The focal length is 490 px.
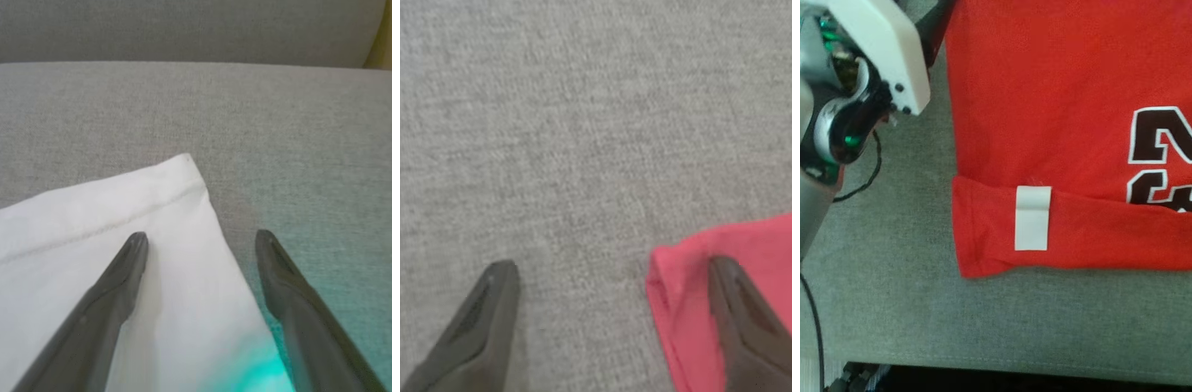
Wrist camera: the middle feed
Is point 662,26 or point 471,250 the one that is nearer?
point 471,250

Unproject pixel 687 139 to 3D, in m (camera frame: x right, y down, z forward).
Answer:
(0.023, -0.014, 0.123)

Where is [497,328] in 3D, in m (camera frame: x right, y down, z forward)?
(-0.017, 0.023, 0.085)

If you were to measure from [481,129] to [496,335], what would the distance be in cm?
4.9

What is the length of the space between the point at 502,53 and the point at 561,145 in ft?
0.090

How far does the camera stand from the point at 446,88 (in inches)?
4.51

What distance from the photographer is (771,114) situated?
132 millimetres

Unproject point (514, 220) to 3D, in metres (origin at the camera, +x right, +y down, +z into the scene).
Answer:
(-0.018, 0.005, 0.106)

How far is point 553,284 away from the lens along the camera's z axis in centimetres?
10.3

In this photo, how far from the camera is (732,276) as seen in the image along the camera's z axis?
3.73 inches

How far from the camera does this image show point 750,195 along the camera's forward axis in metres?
0.121

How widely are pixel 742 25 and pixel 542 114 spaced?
0.066 m

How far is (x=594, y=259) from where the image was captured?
10.7 cm

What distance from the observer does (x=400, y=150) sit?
0.107 m

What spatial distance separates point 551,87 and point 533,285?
0.048m

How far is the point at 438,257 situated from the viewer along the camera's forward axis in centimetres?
10.1

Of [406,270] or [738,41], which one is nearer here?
[406,270]

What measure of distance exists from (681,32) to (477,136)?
63mm

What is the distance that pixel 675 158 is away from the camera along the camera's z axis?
0.394ft

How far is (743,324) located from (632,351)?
0.093ft

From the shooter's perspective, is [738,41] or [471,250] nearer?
[471,250]
